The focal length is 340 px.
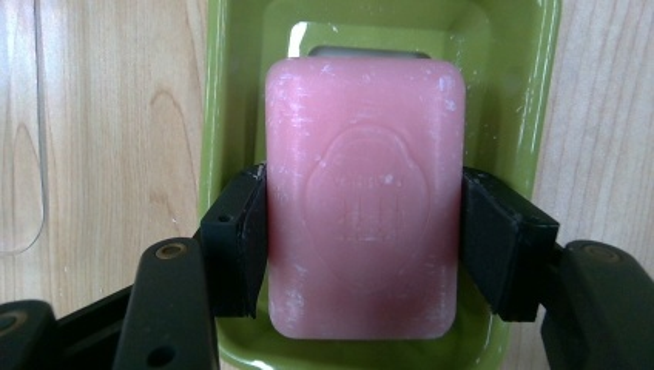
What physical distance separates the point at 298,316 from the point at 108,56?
0.420 feet

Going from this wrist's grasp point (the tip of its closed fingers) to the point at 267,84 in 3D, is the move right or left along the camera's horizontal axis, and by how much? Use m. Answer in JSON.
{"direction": "left", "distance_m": 0.024}

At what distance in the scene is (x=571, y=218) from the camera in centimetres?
12.2

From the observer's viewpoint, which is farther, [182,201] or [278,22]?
[182,201]

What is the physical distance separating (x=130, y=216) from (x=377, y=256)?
0.370 feet

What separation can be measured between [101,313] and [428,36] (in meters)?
0.116

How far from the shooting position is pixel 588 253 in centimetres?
6.7

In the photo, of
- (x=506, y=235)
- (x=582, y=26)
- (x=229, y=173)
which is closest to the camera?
(x=506, y=235)

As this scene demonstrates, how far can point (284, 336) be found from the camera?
0.292 ft

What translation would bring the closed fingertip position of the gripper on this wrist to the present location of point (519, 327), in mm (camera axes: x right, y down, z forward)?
(62, 47, 12)

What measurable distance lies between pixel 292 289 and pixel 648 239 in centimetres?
13.0

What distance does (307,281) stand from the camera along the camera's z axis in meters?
0.081

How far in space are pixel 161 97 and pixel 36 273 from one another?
100 millimetres

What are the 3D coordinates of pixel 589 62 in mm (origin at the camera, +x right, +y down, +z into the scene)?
(92, -43, 115)

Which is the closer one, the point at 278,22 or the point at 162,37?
the point at 278,22

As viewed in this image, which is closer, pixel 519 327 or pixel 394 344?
pixel 394 344

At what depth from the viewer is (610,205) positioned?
0.393ft

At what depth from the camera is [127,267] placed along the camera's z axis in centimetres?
14.3

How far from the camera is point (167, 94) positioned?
13.3cm

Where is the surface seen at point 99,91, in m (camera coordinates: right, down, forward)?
(-0.093, -0.038, 0.136)

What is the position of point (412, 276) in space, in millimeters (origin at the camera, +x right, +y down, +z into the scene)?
(21, 22, 81)

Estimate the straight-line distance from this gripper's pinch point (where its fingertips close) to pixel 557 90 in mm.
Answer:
82

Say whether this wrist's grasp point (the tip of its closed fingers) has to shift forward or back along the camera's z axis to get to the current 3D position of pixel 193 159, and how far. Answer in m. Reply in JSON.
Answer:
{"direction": "forward", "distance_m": 0.022}

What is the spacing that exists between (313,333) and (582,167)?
0.364 feet

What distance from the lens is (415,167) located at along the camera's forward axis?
75 millimetres

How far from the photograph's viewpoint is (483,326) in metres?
0.087

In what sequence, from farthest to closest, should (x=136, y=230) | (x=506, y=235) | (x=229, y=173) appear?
(x=136, y=230), (x=229, y=173), (x=506, y=235)
